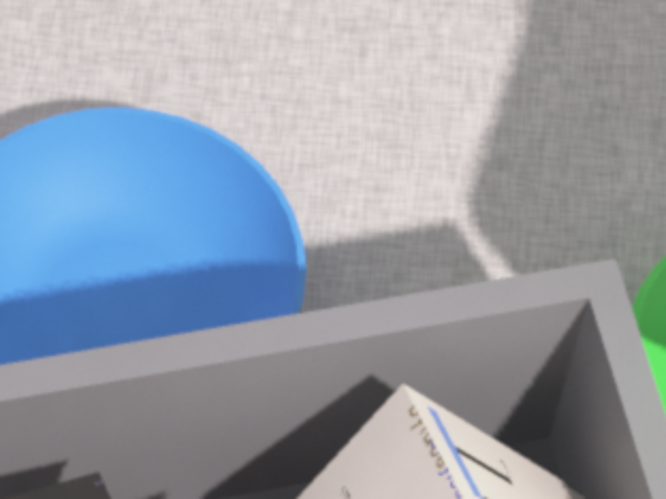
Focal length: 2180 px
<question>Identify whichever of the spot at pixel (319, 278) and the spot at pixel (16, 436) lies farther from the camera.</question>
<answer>the spot at pixel (319, 278)</answer>
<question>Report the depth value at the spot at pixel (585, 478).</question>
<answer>83.5 cm</answer>
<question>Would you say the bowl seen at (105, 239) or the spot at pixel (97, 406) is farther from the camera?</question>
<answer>the bowl seen at (105, 239)</answer>
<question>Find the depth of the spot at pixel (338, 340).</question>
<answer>77.3 cm</answer>
